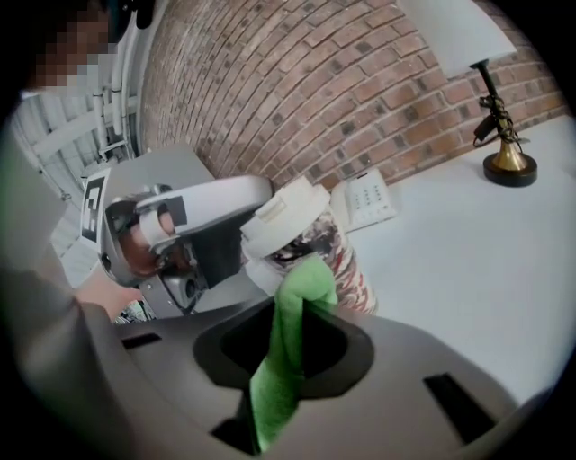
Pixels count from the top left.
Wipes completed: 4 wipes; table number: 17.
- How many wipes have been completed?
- 4 wipes have been completed.
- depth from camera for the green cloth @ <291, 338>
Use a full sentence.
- From where the picture was taken, the green cloth @ <291, 338> is about 0.090m away.
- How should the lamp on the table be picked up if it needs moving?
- Gently, by its base or stem
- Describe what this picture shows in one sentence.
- A wrist-camera view shows a gripper with a green cloth near a patterned container with a pale lid, with a telephone and a lamp on a white table beside a brick wall.
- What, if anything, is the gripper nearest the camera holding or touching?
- It is holding a green cloth.
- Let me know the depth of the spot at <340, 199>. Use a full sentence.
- Relative to the camera, the spot at <340, 199> sits at a depth of 0.365m.
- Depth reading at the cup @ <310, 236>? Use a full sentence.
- The distance from the camera to the cup @ <310, 236> is 0.092m.
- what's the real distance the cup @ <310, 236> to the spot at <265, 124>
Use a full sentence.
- The vector from the cup @ <310, 236> to the spot at <265, 124> has a length of 0.542m.
